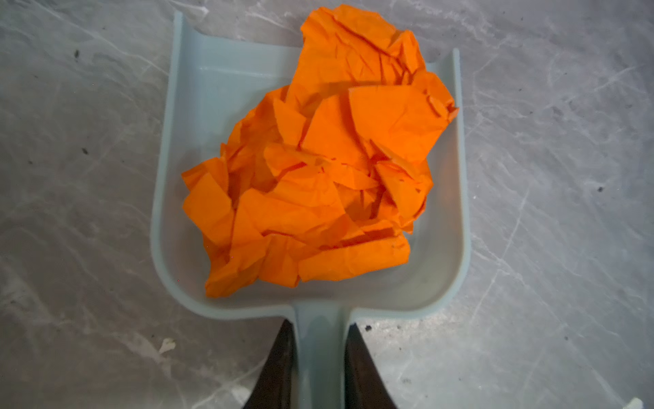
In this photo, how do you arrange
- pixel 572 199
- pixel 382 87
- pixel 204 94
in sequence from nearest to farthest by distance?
pixel 382 87 → pixel 204 94 → pixel 572 199

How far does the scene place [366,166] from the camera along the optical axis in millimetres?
93

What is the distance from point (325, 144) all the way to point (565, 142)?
0.461 feet

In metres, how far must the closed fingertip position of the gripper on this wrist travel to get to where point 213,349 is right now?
0.054

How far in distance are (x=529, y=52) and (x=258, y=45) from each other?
5.85 inches

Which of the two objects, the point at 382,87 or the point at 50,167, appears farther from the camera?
the point at 50,167

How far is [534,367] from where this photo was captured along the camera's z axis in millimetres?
121

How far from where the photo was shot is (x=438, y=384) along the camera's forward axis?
11.7 centimetres

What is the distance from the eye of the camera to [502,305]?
12.1cm

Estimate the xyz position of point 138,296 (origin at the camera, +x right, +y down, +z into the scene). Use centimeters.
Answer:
(-8.5, 4.2, 10.7)

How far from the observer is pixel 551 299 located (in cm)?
12.3

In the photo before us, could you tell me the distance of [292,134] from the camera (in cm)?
8.7

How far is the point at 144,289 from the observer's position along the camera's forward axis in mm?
108

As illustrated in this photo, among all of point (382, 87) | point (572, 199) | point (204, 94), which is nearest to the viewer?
point (382, 87)

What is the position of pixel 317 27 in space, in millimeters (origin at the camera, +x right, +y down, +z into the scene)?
(0, -67, 95)

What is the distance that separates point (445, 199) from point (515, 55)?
3.74 inches

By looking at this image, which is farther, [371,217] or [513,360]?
[513,360]

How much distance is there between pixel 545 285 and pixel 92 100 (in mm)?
246

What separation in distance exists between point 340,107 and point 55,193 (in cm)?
13.5

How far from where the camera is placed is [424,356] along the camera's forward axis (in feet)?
0.383

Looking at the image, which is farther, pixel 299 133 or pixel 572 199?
pixel 572 199

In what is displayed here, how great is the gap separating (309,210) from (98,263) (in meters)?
0.103

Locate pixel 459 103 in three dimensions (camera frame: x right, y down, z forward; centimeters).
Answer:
(6.4, -4.1, 10.5)

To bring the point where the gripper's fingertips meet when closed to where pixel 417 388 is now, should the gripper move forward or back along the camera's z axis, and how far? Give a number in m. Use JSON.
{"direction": "forward", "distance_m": 0.022}

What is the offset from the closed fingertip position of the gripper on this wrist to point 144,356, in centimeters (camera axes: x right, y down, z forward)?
(-8.0, 1.7, 1.3)

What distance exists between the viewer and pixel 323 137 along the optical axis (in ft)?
0.290

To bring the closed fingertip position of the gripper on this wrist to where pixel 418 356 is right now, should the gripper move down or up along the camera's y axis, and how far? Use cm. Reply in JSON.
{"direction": "down", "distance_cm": 2.3}
